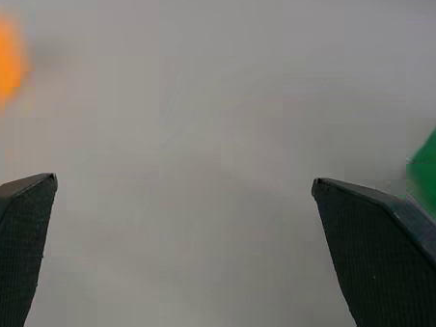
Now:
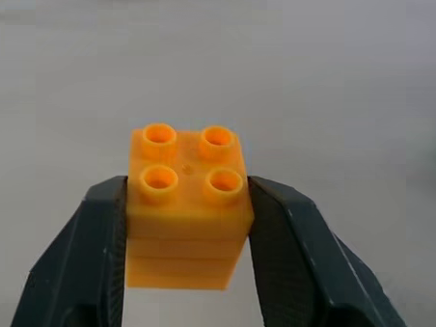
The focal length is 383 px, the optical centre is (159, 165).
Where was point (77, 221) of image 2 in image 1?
on the gripper
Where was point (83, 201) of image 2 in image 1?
on the gripper
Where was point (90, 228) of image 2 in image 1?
on the gripper
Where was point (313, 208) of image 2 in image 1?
on the gripper
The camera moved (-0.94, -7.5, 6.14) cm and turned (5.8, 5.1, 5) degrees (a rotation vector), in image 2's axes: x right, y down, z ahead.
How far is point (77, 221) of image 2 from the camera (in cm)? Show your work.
Same point in image 1: it moves with the camera, so can't triangulate
Estimated depth ~ 7.1 cm
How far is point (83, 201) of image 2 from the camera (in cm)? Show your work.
Same point in image 1: it moves with the camera, so can't triangulate
Estimated depth ~ 7.8 cm
